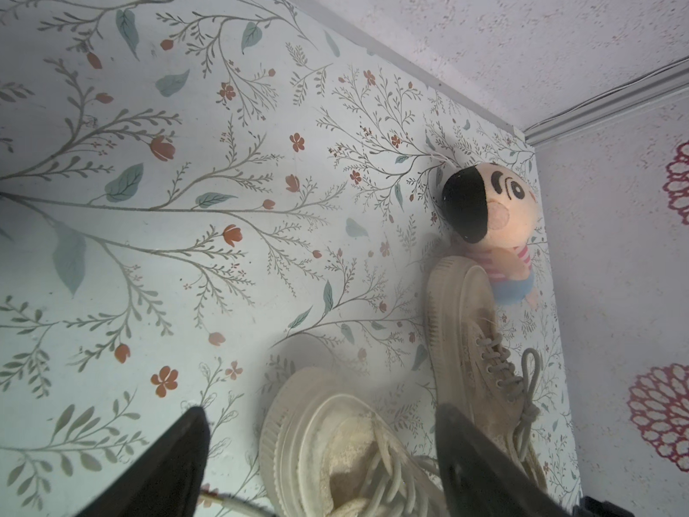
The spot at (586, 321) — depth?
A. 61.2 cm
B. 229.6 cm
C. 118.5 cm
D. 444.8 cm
A. 61.2 cm
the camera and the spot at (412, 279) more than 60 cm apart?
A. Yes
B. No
B. No
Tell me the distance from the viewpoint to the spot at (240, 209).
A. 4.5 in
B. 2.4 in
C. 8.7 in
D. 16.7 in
C. 8.7 in
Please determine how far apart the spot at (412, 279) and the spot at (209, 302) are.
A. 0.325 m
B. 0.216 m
B. 0.216 m
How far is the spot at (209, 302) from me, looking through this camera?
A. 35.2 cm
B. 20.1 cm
B. 20.1 cm
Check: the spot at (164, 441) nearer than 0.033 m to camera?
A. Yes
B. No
B. No
